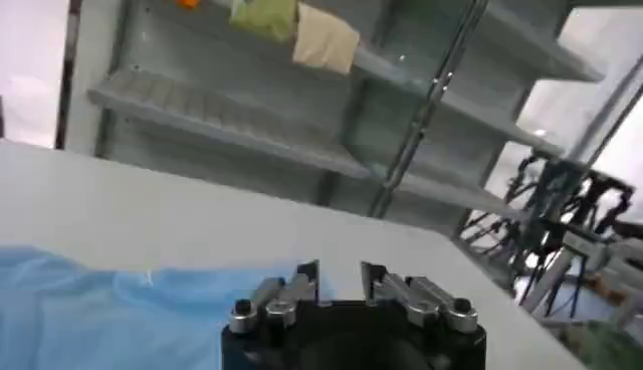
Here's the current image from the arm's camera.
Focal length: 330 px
Is the blue T-shirt at <90, 301> farther from the camera than the point at <282, 210>, or is it the other way around? -> The point at <282, 210>.
Determine whether the point at <543, 53> is positioned at a distance of less than 3 m from the camera. Write 1 for yes and 0 for no. -> 1
Quick one: depth of the point at <198, 305>? -> 0.300 m.
Determine the distance from the blue T-shirt at <90, 301> to the point at <186, 169>. -> 1.172 m.
camera distance: the point at <614, 79> less than the point at <186, 169>? Write 1 for yes and 0 for no. -> 0
the point at <457, 142> further than 4.1 m from cam
Write 1 for yes and 0 for no. -> 0
